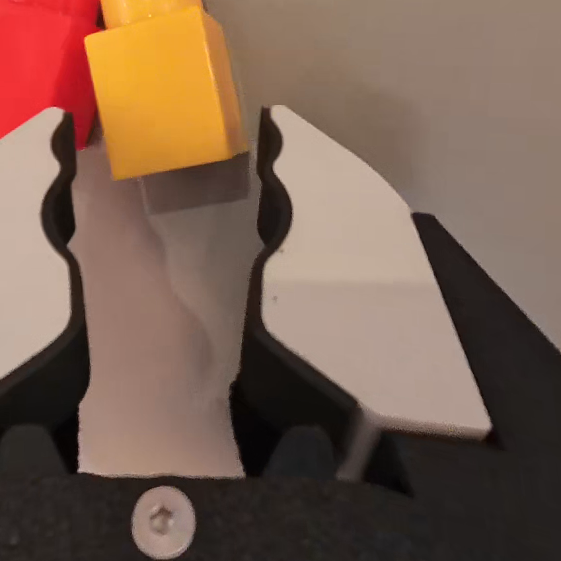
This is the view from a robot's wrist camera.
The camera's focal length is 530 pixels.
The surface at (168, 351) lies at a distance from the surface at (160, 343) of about 0.003m.
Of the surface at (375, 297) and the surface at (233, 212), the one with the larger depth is the surface at (233, 212).
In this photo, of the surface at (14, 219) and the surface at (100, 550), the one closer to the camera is the surface at (100, 550).
